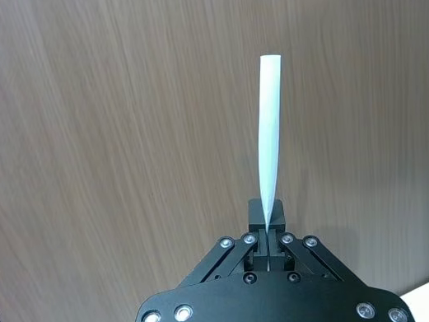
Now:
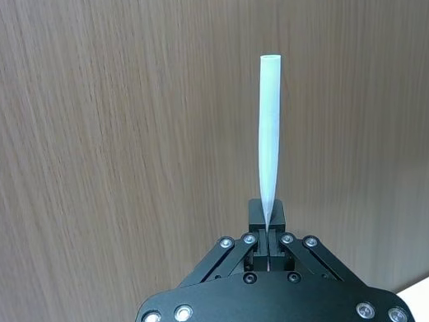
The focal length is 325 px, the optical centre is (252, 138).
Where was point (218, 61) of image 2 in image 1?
hidden
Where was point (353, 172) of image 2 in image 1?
[400, 159]
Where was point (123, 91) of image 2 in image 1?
[201, 106]
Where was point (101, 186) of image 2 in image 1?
[189, 184]
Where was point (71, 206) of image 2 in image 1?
[167, 201]
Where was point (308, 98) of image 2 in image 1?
[353, 96]
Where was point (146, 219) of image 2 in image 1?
[225, 209]
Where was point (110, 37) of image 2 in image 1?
[189, 63]
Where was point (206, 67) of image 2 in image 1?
hidden
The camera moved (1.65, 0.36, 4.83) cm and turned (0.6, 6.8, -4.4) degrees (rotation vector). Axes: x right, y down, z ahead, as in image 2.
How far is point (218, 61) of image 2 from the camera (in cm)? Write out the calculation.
Same point in image 1: hidden, so can't triangulate
Depth by eye ≈ 26.1 cm
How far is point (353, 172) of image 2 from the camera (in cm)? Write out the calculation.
Same point in image 1: (400, 159)
Lens distortion: small
Corrected for the turn = (400, 159) rotated by (-0.6, -6.8, 4.4) degrees = (354, 171)
Disparity in x = 354 - 353 = 1 px, too small to triangulate
Depth by eye ≈ 36.0 cm
